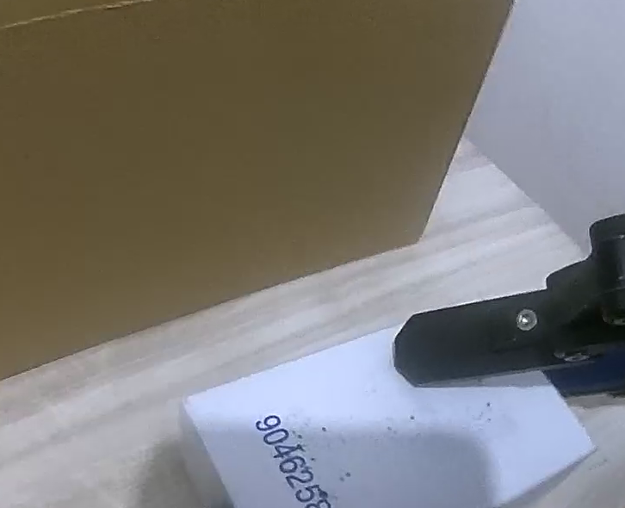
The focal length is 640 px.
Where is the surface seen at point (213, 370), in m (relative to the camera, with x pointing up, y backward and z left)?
(-0.037, -0.206, 0.032)

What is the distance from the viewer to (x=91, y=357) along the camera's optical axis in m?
0.201

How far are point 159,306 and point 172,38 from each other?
0.096 m

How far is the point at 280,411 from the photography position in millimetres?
141

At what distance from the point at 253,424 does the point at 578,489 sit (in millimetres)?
129

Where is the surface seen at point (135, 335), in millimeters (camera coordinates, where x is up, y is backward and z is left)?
(-25, -210, 59)

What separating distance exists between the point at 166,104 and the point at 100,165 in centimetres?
2.2

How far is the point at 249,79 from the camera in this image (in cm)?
16.1

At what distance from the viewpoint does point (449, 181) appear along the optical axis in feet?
1.049

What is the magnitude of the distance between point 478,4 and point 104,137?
109 mm

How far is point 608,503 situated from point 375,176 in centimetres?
13.9

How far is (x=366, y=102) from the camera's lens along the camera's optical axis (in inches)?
7.43

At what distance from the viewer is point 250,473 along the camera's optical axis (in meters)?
0.129

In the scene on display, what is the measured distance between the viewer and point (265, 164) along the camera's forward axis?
7.40 inches

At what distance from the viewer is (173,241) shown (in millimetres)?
191

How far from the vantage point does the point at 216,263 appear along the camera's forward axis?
209 mm

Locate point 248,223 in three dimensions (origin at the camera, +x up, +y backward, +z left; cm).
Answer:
(1.0, -20.3, 2.0)

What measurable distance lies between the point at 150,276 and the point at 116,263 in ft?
0.051
